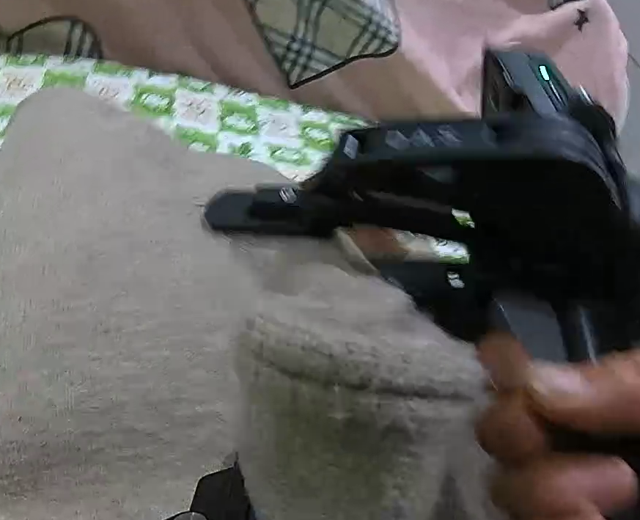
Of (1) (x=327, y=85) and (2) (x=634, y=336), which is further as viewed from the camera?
(1) (x=327, y=85)

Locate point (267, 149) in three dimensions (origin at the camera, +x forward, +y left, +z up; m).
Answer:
(0.388, 0.044, 0.098)

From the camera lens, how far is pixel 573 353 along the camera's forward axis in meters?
0.12

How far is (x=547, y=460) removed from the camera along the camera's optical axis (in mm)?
101

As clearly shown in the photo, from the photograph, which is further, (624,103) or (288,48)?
(624,103)

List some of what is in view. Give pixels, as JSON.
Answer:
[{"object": "beige knitted garment", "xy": [94, 329]}]

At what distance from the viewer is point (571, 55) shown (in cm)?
60.1

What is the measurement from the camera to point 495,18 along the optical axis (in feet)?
1.73

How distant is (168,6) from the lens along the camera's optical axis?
354mm

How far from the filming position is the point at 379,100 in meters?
0.51

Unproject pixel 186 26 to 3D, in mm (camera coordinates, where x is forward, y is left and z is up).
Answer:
(372, 119, 223)

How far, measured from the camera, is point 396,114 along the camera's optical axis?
20.79 inches

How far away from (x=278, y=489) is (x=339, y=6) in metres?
0.46

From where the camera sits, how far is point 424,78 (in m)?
0.50

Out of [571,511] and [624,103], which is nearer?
[571,511]

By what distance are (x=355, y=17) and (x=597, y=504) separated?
46.7 centimetres

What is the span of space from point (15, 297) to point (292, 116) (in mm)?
349

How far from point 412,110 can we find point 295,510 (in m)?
0.52
